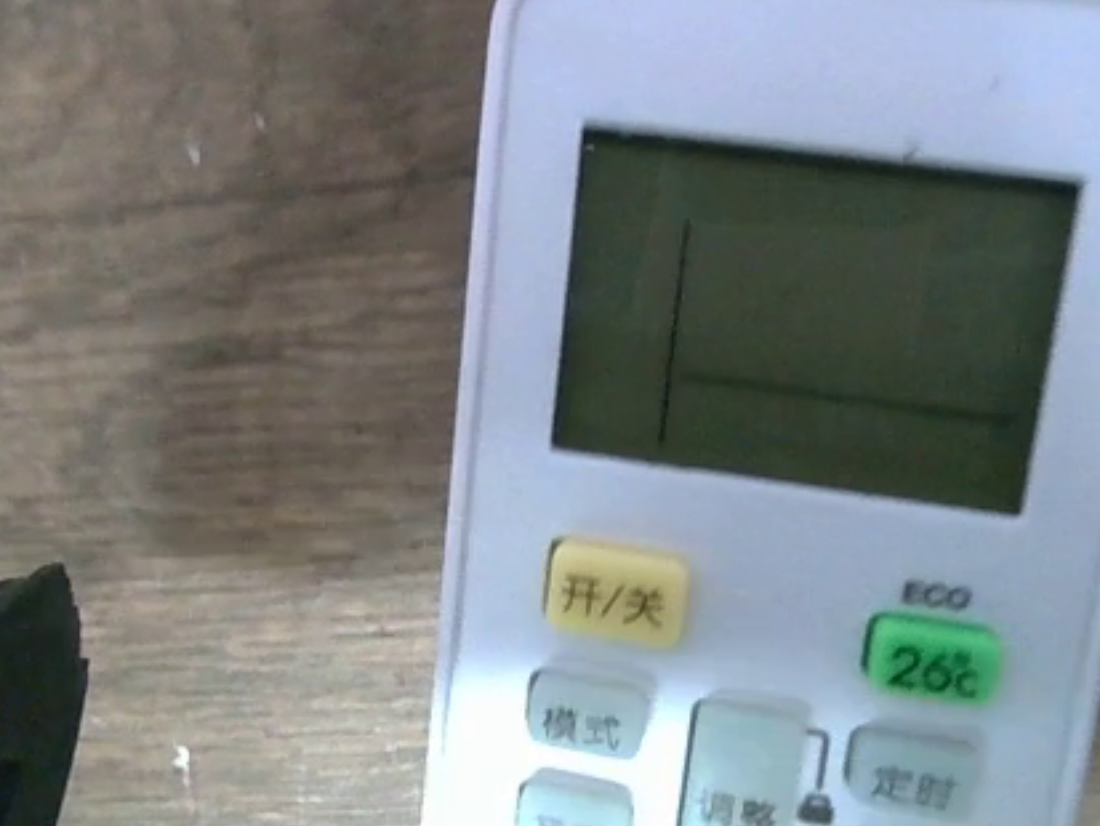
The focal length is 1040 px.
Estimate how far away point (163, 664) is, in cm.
11.2
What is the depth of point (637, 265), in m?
0.083
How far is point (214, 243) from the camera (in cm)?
10.4
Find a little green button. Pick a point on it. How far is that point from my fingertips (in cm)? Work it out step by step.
Where the fingertips would meet: pixel (616, 647), depth ~ 9.5 cm
Little green button: pixel (920, 656), depth ~ 8.2 cm
Ahead = object depth - fingertip depth = 8.2 - 9.5 = -1.3 cm
Right of the fingertips ~ 2.4 cm
Down from the fingertips ~ -0.4 cm
Straight-line distance = sqrt(ahead**2 + right**2 + down**2) = sqrt((-1.3)**2 + 2.4**2 + (-0.4)**2) = 2.8 cm
